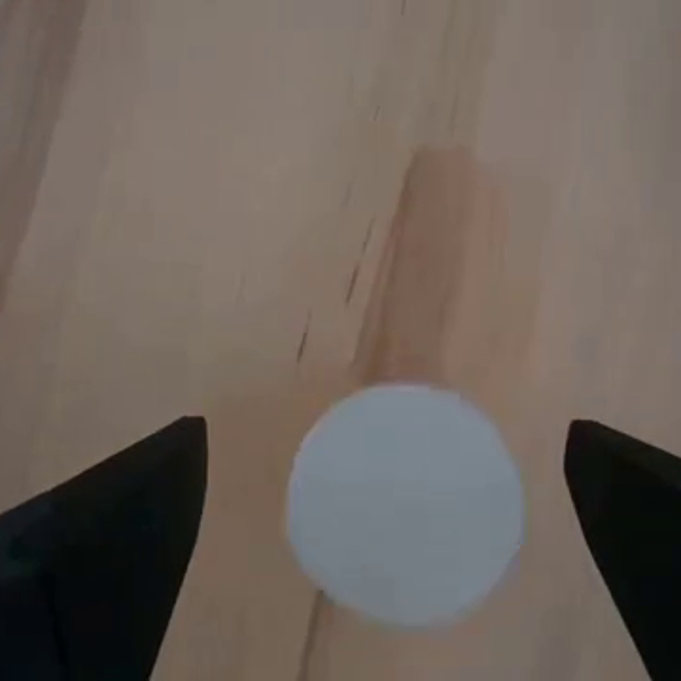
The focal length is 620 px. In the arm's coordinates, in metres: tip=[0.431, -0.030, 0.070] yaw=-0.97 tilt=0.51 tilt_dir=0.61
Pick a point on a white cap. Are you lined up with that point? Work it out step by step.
White cap: at (407, 502)
Spot straight below the gripper: (399, 452)
Error right in the picture ≈ 0.001 m
Error up in the picture ≈ -0.008 m
Picture right, in the arm's axes = (cos(yaw), sin(yaw)) = (cos(-0.97), sin(-0.97)) = (0.565, -0.825)
Picture up, in the arm's axes = (-sin(yaw), cos(yaw)) = (0.825, 0.565)
Move = error right × picture right + error up × picture up = 0.001 × (0.565, -0.825) + (-0.008) × (0.825, 0.565) = (-0.006, -0.005) m
Target = tip + move = (0.431, -0.030) + (-0.006, -0.005) = (0.425, -0.035) m
Length of the move = √((-0.006)² + (-0.005)²) = 0.008 m
Lined up (within 0.02 m)? 0.008 < 0.02, so yes
